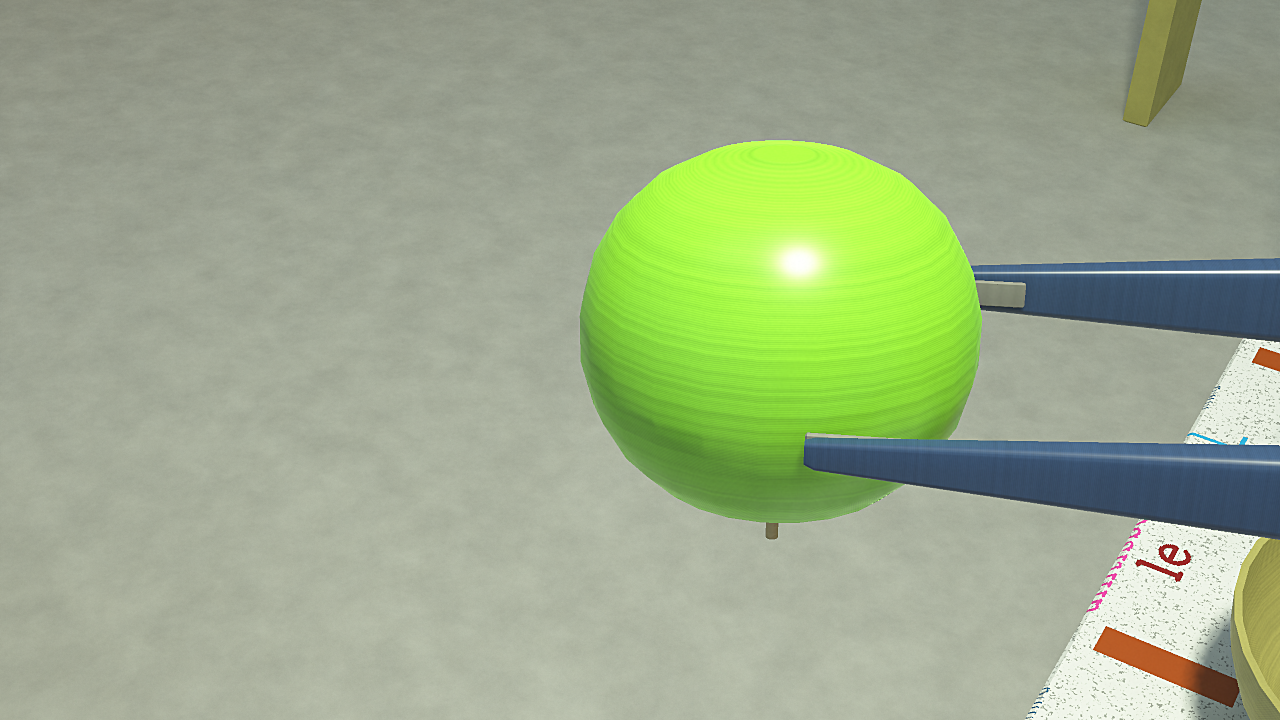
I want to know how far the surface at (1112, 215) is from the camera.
about 260.7 cm
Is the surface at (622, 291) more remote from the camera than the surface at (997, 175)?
no
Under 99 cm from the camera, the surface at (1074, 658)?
yes
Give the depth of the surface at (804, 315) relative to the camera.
about 27.9 cm
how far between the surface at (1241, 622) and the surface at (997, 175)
about 214.9 cm
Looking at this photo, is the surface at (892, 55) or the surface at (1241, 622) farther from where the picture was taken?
the surface at (892, 55)
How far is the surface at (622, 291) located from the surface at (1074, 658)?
about 46.5 cm
